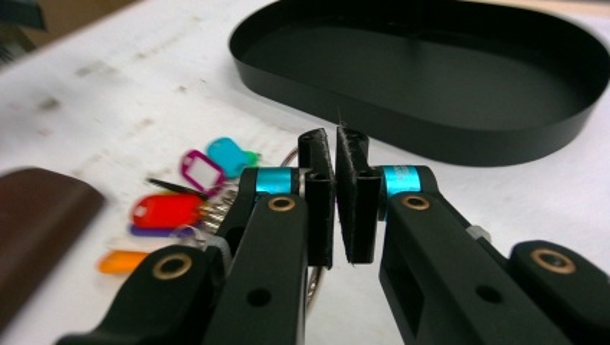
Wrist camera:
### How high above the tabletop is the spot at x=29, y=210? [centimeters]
Its height is 2.7 cm.

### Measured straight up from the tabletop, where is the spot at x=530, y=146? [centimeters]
It's 1.6 cm up.

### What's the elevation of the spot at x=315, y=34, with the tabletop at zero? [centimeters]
It's 0.0 cm up.

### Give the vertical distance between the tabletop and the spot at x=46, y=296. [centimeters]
It's 0.0 cm up.

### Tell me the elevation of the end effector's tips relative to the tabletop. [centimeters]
The tips are 6.5 cm up.

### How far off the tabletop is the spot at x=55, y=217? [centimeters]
Its height is 2.2 cm.

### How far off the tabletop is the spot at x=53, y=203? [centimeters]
It's 2.5 cm up.

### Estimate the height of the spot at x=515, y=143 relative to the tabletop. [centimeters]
It's 1.9 cm up.

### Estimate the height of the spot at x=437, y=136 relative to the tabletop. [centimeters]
Its height is 2.0 cm.

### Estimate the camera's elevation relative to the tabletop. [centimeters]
It's 15.4 cm up.

